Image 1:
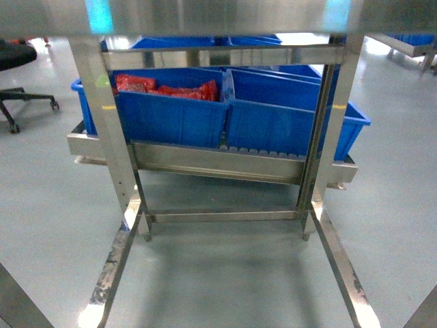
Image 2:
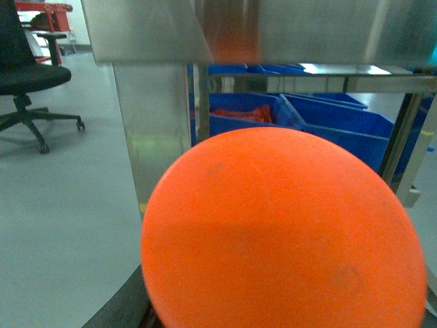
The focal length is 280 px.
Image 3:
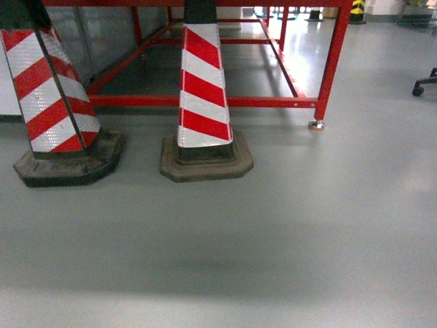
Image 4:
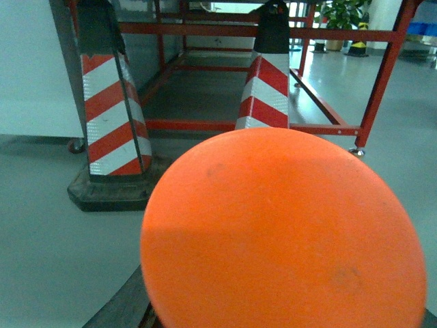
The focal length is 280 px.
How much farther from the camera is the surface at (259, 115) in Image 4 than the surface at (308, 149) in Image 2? 0.857 meters
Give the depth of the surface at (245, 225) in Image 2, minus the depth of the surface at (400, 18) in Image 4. -0.970 meters
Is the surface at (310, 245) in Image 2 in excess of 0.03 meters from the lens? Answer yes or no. yes
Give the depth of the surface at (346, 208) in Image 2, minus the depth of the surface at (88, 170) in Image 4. -0.890 meters
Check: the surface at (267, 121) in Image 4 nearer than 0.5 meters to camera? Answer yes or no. no
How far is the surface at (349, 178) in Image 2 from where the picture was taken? 0.071 meters
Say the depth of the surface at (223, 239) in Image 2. 0.064 meters
